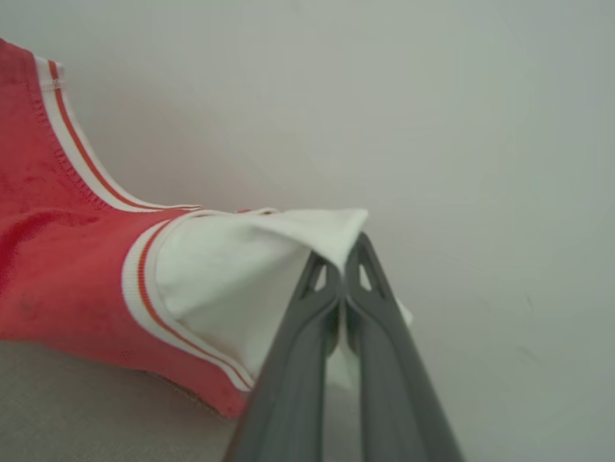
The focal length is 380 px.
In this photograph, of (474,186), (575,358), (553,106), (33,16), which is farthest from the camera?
(33,16)

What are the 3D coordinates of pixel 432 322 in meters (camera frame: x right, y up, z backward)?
(0.122, -0.089, -0.366)

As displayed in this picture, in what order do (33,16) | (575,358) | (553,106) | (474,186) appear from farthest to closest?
1. (33,16)
2. (575,358)
3. (474,186)
4. (553,106)

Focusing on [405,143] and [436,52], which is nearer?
[436,52]

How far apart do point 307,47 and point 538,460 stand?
0.49 metres

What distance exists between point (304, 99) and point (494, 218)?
0.594ft

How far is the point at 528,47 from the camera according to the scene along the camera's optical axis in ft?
0.76

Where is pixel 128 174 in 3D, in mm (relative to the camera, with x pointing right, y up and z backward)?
(-190, 61, -417)

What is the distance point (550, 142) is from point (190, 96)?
0.975 feet

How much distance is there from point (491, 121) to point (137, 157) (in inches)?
13.33

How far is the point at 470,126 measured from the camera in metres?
0.27

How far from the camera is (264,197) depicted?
367mm

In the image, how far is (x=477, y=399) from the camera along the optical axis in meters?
0.39

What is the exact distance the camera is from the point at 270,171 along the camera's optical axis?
0.35 meters

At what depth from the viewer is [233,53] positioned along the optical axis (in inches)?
12.25

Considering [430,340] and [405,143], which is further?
[430,340]

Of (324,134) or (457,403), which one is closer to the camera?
(324,134)

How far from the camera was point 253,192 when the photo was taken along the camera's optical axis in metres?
0.37

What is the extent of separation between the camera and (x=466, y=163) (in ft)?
0.93

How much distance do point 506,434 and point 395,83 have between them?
388mm

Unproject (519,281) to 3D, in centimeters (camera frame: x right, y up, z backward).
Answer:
(18.1, -4.4, -31.2)

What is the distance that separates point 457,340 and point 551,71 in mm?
250

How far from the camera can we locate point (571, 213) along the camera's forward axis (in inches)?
10.63
